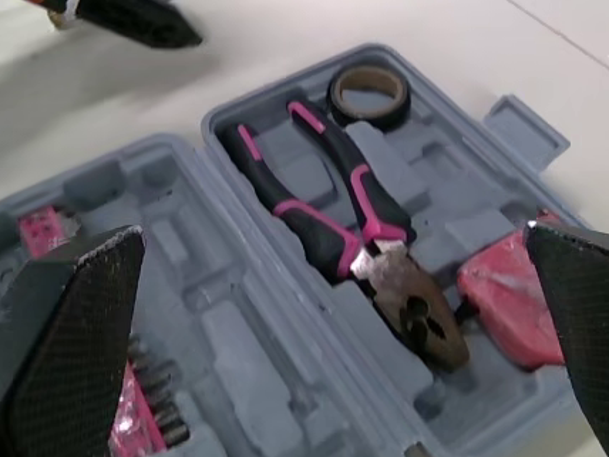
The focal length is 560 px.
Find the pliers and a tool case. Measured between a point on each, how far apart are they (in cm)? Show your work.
Pliers: at (410, 302), depth ≈ 23.0 cm
Tool case: at (303, 402), depth ≈ 20.6 cm
Difference across the image ≈ 5.5 cm
Depth difference = 23.0 − 20.6 = 2.4 cm
Straight-line distance = √(difference across the image² + depth difference²) = √(5.5² + 2.4²) = 6.0 cm
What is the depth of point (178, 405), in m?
0.211
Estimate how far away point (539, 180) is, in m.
0.257
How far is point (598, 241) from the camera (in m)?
0.083
